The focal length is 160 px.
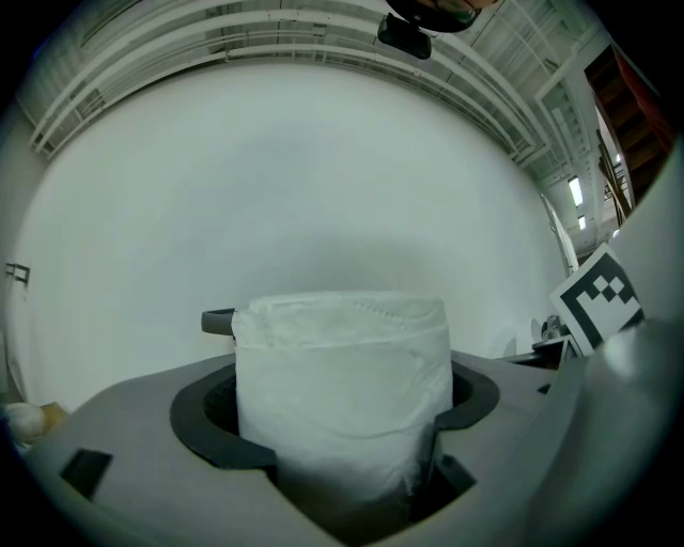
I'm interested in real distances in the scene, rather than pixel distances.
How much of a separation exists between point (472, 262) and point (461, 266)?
6.2 centimetres

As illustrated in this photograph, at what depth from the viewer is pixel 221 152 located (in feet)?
1.046

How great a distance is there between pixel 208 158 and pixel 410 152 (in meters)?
0.631

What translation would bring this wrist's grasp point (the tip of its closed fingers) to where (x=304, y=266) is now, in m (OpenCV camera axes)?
(-0.080, -0.063, 0.183)

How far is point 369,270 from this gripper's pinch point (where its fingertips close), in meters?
0.218

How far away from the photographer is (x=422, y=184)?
1.407ft

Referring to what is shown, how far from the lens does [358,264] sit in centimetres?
31.5

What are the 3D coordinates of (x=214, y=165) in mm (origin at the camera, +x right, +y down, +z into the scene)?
(-329, -273, 304)

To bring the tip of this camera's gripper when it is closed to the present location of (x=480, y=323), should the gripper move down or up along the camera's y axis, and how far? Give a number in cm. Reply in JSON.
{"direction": "down", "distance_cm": 8.9}

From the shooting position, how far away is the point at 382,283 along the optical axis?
1.035ft

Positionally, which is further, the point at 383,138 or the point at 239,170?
the point at 383,138

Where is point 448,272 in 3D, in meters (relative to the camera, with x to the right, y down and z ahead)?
(0.262, 0.003, 0.362)

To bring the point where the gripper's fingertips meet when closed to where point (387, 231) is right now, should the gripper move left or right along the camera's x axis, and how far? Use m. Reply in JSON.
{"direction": "right", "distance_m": 0.091}

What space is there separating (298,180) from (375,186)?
0.192 metres

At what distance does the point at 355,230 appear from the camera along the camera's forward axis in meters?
0.333

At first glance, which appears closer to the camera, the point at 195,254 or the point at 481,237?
the point at 195,254

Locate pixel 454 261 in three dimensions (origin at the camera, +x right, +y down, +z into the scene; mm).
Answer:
(294, -27, 377)

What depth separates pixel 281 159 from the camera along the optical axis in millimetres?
349

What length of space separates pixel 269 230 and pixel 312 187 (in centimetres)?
14.2

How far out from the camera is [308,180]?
0.347 m

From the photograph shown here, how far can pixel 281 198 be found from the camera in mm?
318

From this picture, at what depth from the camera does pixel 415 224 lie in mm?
375

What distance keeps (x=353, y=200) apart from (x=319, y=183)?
0.091 metres

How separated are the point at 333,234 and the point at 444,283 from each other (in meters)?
0.282
